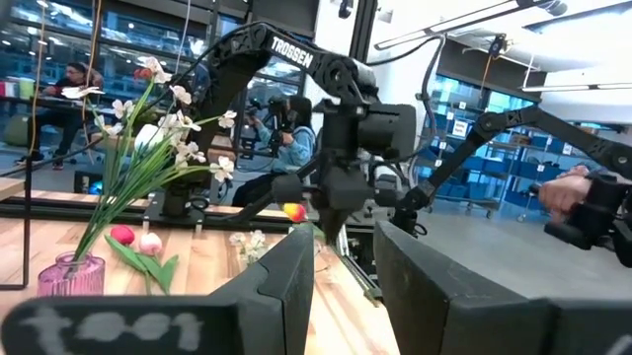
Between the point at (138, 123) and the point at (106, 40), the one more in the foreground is the point at (138, 123).
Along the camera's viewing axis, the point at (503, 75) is 5.06 m out.
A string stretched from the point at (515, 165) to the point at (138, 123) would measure 6.24 m.
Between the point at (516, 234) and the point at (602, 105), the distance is 2.24 m.
